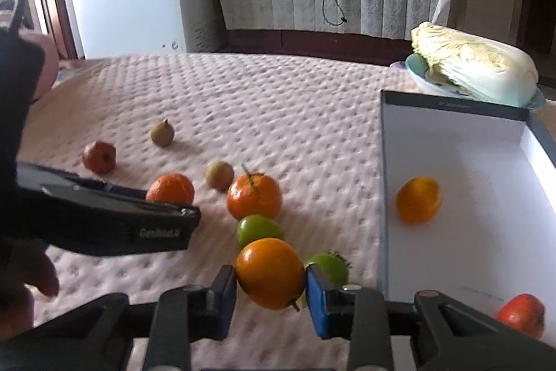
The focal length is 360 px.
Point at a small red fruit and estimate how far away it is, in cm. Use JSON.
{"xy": [100, 156], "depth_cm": 31.2}
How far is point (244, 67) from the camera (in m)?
0.519
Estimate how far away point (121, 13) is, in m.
1.742
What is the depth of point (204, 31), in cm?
188.6
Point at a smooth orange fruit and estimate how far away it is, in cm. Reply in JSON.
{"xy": [269, 271], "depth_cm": 13.2}
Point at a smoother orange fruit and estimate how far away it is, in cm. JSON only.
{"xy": [174, 189], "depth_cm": 24.8}
